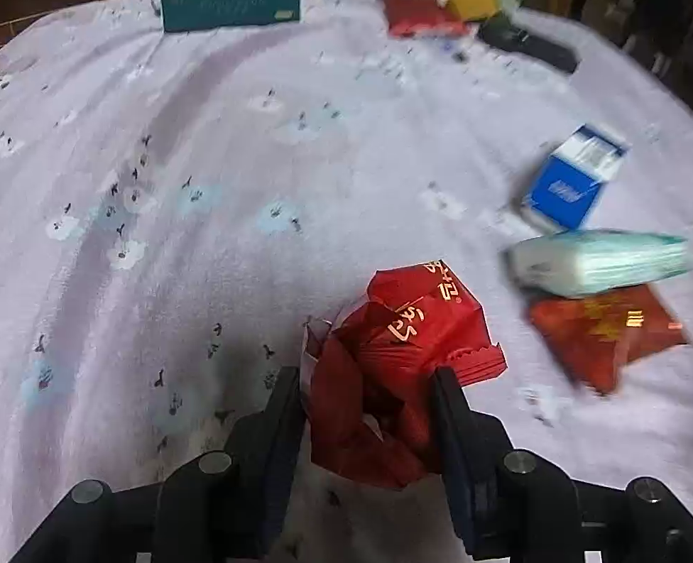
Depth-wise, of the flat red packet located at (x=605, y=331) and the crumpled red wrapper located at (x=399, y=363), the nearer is the crumpled red wrapper.
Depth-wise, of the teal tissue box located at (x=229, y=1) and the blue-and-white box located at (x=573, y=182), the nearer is the blue-and-white box.
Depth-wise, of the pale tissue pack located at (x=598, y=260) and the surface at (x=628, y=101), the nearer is the pale tissue pack located at (x=598, y=260).
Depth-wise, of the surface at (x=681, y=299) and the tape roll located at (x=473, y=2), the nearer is the surface at (x=681, y=299).
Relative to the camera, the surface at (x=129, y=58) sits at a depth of 0.334 m.
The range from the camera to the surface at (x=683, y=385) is 0.163 m.
